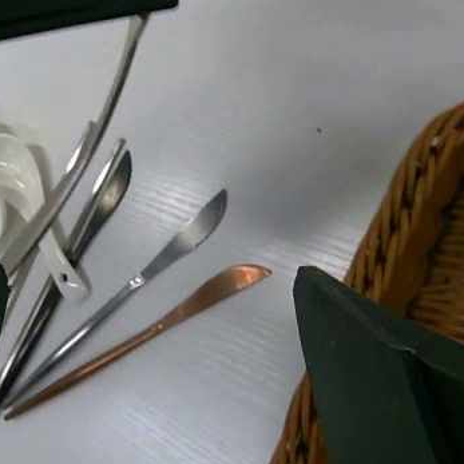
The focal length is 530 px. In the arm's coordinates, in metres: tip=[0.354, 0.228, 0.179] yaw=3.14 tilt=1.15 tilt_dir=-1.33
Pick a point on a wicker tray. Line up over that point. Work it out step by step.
Wicker tray: pixel (417, 173)
Going straight down, the gripper lands at: (300, 300)
Error right in the picture ≈ 0.067 m
Error up in the picture ≈ 0.047 m
Picture right, in the arm's axes = (cos(yaw), sin(yaw)) = (cos(3.14), sin(3.14)) = (-1.000, 0.002)
Picture up, in the arm's axes = (-sin(yaw), cos(yaw)) = (-0.002, -1.000)
Move = error right × picture right + error up × picture up = 0.067 × (-1.000, 0.002) + 0.047 × (-0.002, -1.000) = (-0.067, -0.047) m
Target = tip + move = (0.354, 0.228) + (-0.067, -0.047) = (0.287, 0.181) m
Length of the move = √((-0.067)² + (-0.047)²) = 0.082 m
Lined up already (within 0.02 m)? 0.082 ≥ 0.02, so no
